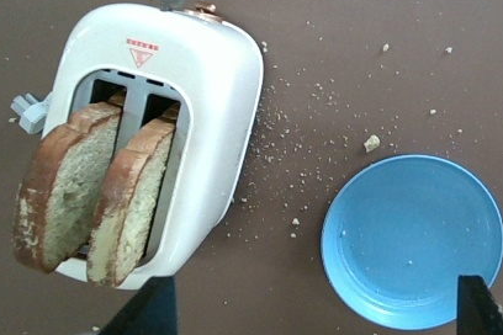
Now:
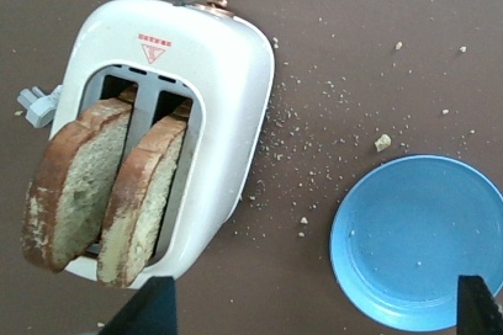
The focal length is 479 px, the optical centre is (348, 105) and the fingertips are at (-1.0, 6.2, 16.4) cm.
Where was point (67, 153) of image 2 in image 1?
[56, 155]
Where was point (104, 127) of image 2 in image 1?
[93, 130]
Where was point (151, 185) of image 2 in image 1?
[138, 185]
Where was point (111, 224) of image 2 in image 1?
[99, 224]
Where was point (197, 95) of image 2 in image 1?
[185, 98]
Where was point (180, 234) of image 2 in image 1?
[170, 235]
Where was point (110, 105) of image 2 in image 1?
[99, 108]
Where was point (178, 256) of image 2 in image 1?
[168, 257]
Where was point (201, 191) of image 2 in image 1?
[190, 192]
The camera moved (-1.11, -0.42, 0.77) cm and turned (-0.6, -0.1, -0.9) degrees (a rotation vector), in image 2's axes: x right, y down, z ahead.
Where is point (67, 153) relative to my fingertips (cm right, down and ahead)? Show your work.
Same point in image 1: (56, 155)
Lens distortion: small, but the parallax is too slight for a reliable depth
Estimated depth: about 28.5 cm
Right of the camera: about -16.9 cm
Down from the camera: about 2.9 cm
Offset = (right, down, depth) - fingertips = (-16.9, 2.9, 28.5) - (-1.0, 6.2, 16.4) = (-15.9, -3.3, 12.1) cm
If I closed now, would that point be between the fingertips? no
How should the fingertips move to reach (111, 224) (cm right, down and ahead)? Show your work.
Same point in image 1: (99, 224)
Lens distortion: small
Corrected for the turn = (99, 224) rotated by (0.6, 0.1, 0.9) degrees = (99, 215)
Shift in x = 99 - 111 = -12 px
Pixels from centre = 99 - 348 = -249 px
Depth = (focal length * move right - pixels from centre * move ahead) / shift = (479 * (-1.11) - (-249) * 0.77) / (-12) = (-531.69 - (-191.73)) / (-12) = -339.96 / (-12) = 28.3 cm
Right of the camera = (x - centre x) * depth / focal length = (111 - 348) * 28.3 / 479 = -14.0 cm
Down from the camera = (y - centre y) * depth / focal length = (224 - 105) * 28.3 / 479 = 7.0 cm
Offset = (right, down, depth) - fingertips = (-14.0, 7.0, 28.3) - (-1.0, 6.2, 16.4) = (-13.0, 0.8, 11.9) cm
If I closed now, would that point be between the fingertips? no
